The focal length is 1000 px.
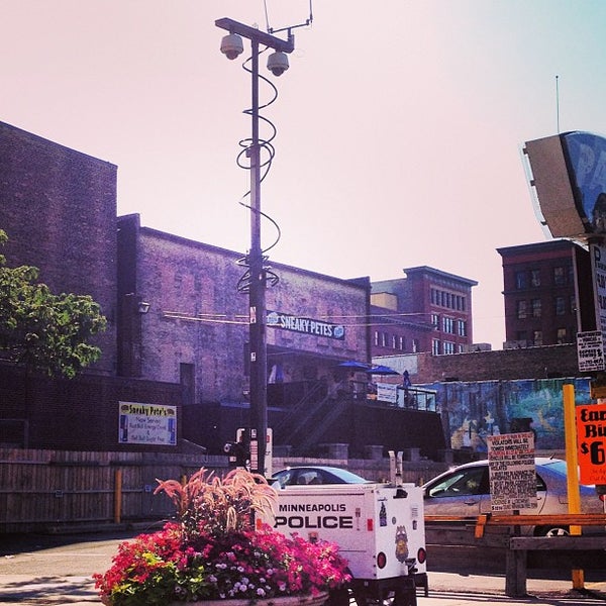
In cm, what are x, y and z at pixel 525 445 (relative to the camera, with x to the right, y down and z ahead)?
(333, 214, 1491)

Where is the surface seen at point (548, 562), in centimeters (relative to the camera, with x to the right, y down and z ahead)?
(333, 351, 1351)

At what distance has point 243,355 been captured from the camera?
53219 millimetres

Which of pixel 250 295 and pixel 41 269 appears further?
pixel 41 269

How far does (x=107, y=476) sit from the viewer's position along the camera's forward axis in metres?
30.3

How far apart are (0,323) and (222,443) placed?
15.7m

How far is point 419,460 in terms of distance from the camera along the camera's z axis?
50250 mm

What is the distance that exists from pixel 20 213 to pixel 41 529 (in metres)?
18.9

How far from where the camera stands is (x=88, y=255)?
46000mm

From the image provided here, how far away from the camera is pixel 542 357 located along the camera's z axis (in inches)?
2965

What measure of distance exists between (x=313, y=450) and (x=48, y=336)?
17.0 m

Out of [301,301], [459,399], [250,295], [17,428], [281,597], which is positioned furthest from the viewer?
[459,399]

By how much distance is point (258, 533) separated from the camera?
839 centimetres

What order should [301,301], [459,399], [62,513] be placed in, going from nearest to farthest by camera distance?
[62,513] < [301,301] < [459,399]

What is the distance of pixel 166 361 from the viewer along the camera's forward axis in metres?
48.0

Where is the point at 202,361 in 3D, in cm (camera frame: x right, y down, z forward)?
(-509, 294, 5044)

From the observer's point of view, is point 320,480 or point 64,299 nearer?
point 320,480

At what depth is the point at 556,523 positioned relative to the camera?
1348 cm

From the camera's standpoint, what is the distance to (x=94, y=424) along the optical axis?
39.4 meters

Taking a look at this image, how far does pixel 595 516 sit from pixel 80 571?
9416mm

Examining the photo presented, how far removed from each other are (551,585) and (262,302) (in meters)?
6.61

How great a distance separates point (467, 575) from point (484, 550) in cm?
50
